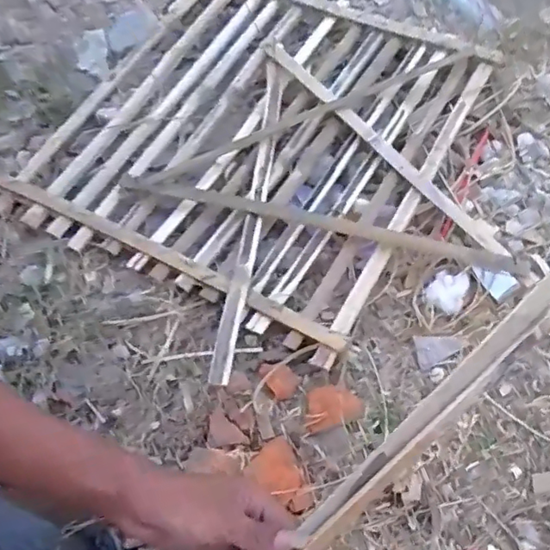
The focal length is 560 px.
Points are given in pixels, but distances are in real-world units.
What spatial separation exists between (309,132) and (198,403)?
381mm

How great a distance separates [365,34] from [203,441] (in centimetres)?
61.1

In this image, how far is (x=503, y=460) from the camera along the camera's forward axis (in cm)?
53.3

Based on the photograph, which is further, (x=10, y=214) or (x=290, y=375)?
(x=10, y=214)

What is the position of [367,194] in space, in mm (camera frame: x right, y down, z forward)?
(123, -100, 733)

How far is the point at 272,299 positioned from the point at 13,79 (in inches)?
20.62

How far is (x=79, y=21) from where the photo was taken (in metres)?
1.03

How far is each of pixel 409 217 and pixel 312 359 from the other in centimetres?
22.3

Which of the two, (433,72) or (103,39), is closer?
(433,72)

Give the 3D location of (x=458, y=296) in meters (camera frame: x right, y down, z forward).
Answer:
(0.216, 0.025, 0.637)

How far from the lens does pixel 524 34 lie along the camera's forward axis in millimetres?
802

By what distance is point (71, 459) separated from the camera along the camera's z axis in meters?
0.40

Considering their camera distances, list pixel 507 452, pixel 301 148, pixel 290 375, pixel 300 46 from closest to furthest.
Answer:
1. pixel 507 452
2. pixel 290 375
3. pixel 301 148
4. pixel 300 46

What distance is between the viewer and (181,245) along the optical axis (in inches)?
28.55

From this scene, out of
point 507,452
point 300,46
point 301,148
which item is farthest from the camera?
point 300,46

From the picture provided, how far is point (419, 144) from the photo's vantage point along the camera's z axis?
0.75 meters

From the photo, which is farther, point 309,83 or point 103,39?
point 103,39

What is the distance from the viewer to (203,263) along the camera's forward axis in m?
0.69

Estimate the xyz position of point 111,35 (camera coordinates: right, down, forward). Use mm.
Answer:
(-230, -349, 975)

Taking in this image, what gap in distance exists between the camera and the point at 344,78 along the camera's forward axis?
808mm

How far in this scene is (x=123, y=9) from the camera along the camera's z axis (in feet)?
3.33

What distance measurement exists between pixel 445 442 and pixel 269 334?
0.775ft

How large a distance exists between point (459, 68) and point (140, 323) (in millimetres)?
536
